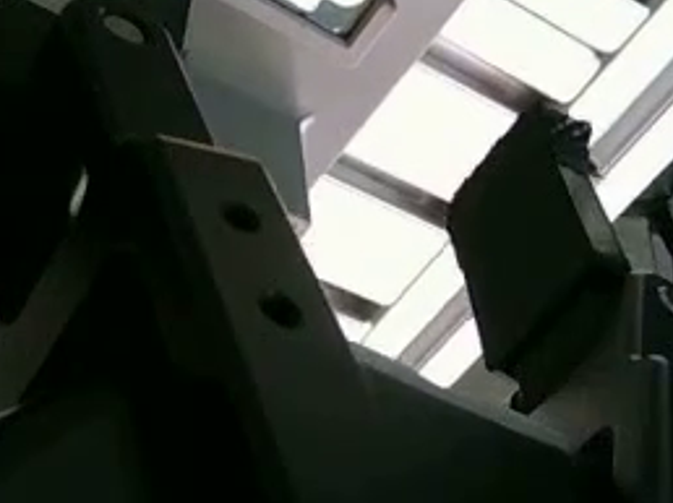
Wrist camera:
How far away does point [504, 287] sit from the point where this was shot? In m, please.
0.138
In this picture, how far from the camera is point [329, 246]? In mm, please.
288
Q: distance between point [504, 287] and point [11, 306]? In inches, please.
2.5
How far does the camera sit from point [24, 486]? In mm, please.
66
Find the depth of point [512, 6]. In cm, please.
24.5
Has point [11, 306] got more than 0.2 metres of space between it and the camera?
No.
